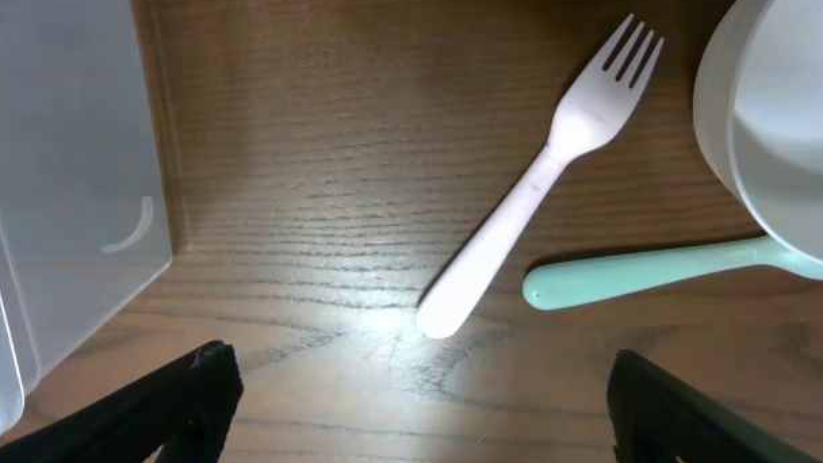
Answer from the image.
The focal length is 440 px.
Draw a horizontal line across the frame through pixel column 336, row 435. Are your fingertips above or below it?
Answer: Above.
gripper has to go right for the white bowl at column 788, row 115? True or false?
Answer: True.
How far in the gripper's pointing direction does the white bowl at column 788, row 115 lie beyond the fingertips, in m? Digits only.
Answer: 0.10
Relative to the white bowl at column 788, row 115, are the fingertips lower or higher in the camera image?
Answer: Lower.
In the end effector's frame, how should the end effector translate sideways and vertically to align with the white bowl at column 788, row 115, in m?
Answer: 0.15 to the right / 0.04 up
